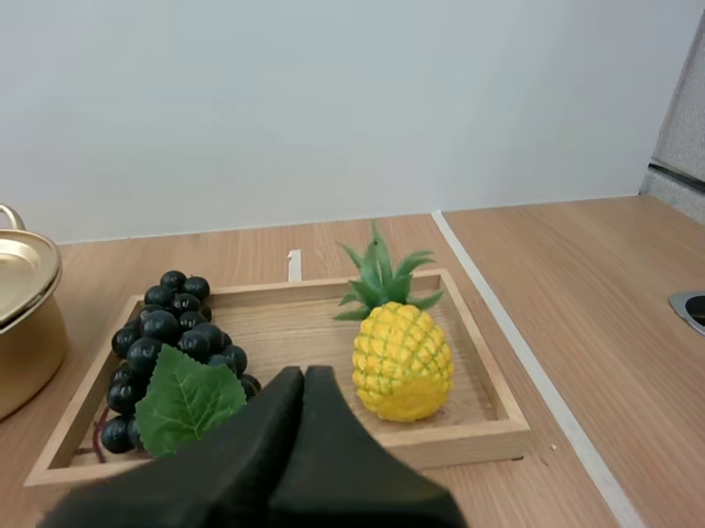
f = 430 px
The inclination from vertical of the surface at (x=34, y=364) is 12°.
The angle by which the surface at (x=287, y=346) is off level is 1°.
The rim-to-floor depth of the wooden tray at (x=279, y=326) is 1.6 cm.
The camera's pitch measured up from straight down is 57°.
